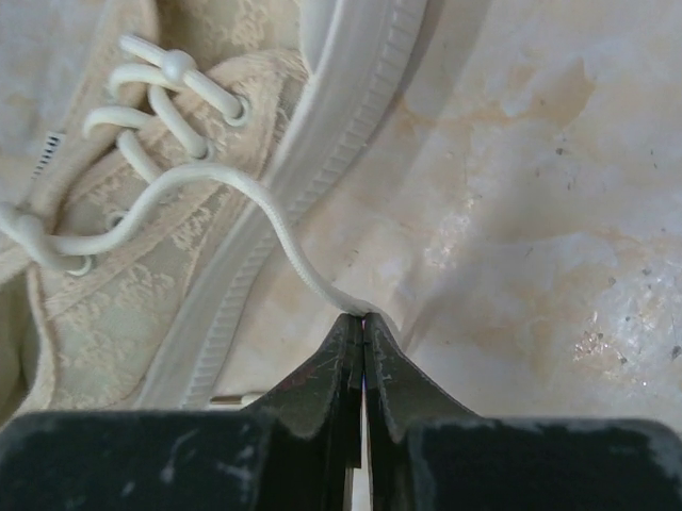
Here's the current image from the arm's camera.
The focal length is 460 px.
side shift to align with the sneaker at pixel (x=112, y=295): Left: 7.5 cm
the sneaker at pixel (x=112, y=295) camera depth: 13.8 cm
